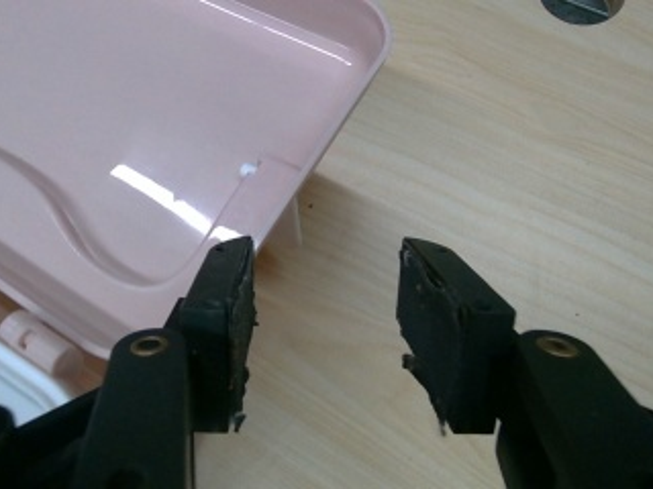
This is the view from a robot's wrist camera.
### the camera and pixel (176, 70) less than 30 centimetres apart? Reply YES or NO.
YES

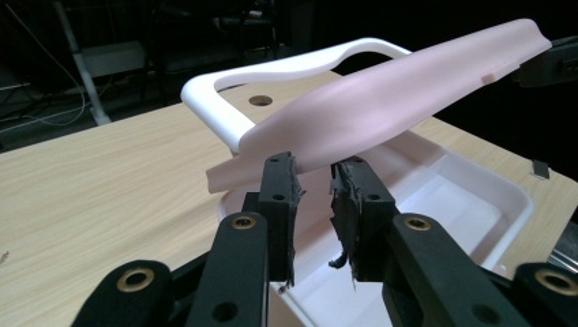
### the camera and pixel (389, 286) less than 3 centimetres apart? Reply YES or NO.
NO

